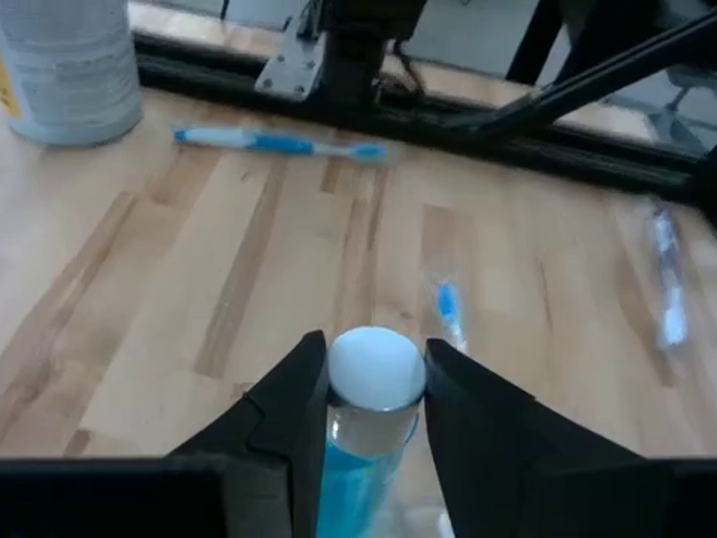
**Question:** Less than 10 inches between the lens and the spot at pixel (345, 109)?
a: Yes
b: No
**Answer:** b

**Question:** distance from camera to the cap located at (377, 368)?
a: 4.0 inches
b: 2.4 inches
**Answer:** a

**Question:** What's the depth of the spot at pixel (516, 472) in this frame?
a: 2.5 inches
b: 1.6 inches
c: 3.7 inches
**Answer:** a

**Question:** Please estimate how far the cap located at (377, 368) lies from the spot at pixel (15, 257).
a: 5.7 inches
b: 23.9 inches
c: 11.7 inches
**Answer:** c

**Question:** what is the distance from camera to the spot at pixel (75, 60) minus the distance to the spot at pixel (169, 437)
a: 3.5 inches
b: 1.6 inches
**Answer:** a

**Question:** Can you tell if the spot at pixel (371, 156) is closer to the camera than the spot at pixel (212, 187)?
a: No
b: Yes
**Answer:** a

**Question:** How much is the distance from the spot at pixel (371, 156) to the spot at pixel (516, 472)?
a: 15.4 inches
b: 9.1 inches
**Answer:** a

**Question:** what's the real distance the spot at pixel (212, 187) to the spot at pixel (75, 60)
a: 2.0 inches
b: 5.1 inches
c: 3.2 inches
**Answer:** b

